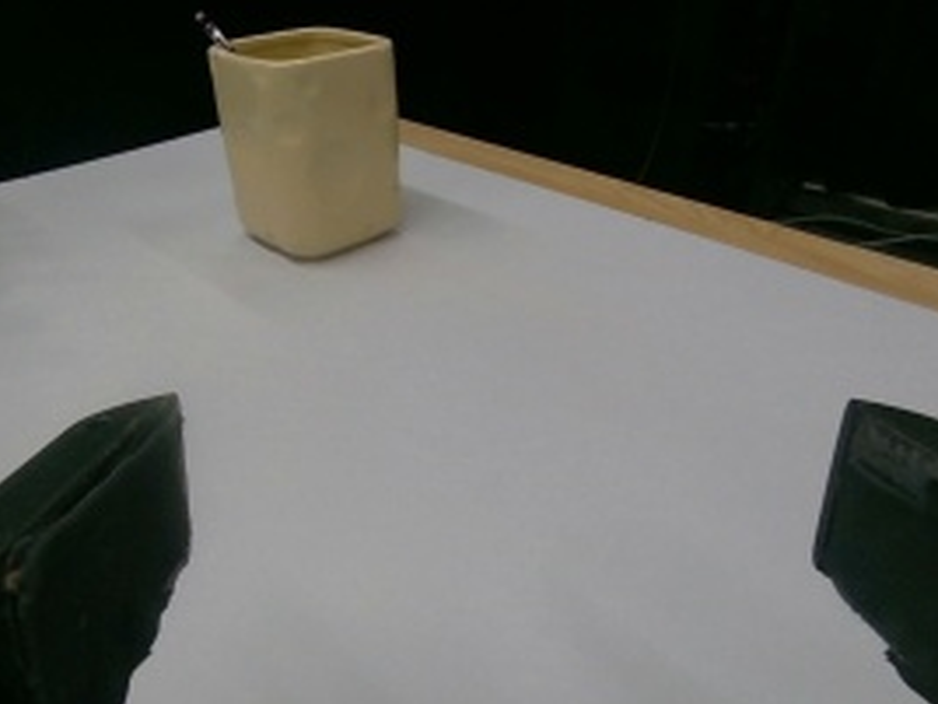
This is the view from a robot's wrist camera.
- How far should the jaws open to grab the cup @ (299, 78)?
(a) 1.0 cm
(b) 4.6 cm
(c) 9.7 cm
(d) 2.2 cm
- c
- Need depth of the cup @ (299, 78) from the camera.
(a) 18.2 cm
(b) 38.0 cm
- b
